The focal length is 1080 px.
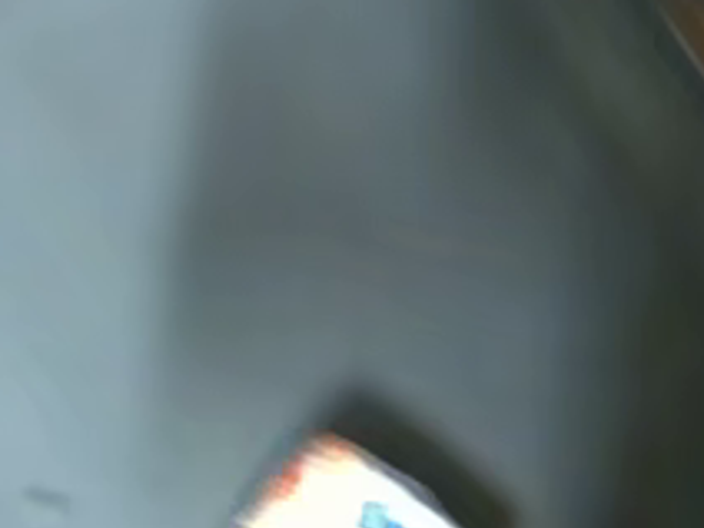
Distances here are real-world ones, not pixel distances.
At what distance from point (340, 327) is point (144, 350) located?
48 millimetres

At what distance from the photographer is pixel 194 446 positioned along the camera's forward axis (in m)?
0.258

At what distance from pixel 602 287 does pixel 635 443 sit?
3.9cm

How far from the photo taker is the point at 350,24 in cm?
27.9

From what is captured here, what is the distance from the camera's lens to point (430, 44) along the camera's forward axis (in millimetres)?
283

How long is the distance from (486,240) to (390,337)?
0.034 m

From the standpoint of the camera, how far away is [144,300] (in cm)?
26.0

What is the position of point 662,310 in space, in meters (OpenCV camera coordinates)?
(0.075, 0.013, 0.289)

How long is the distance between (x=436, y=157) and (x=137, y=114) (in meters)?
0.075

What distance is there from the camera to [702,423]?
28.6 cm

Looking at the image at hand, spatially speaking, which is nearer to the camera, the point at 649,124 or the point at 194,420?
the point at 194,420

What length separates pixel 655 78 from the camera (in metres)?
0.288

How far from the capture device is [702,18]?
0.890 feet

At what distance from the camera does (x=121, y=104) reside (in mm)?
264

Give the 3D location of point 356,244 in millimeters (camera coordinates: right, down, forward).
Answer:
(0, -4, 274)

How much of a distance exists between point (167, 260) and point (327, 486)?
0.067 m

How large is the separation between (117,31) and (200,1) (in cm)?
2.2

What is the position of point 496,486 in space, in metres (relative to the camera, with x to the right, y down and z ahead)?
(0.034, 0.055, 0.273)

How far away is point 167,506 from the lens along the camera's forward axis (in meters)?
0.255

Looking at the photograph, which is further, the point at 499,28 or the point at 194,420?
the point at 499,28
